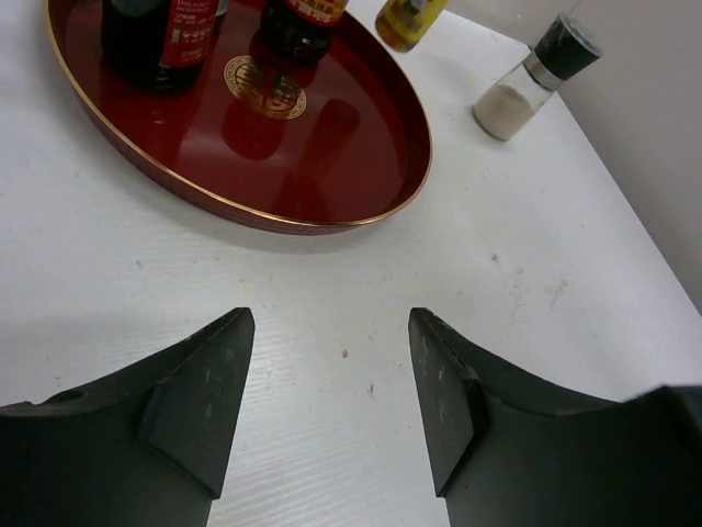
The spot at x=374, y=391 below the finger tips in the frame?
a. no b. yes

b.

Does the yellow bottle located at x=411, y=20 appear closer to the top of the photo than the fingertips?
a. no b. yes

b.

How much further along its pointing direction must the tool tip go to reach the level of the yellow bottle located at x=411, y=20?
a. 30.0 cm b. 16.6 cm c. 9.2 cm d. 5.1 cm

a.

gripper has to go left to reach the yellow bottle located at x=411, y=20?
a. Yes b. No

b.

